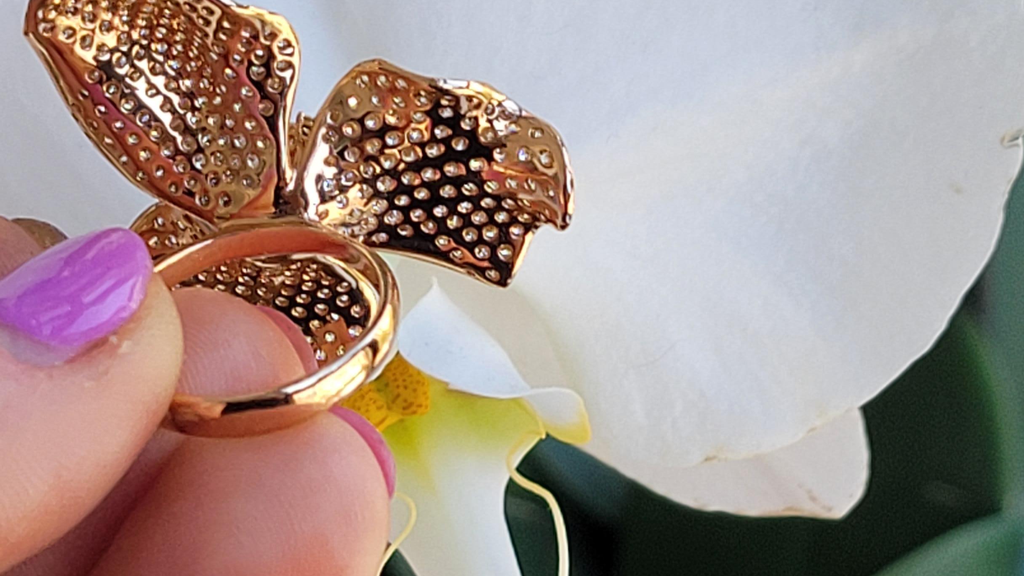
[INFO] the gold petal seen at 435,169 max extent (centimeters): 1.9
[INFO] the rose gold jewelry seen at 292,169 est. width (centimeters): 3.9
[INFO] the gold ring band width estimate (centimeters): 1.7
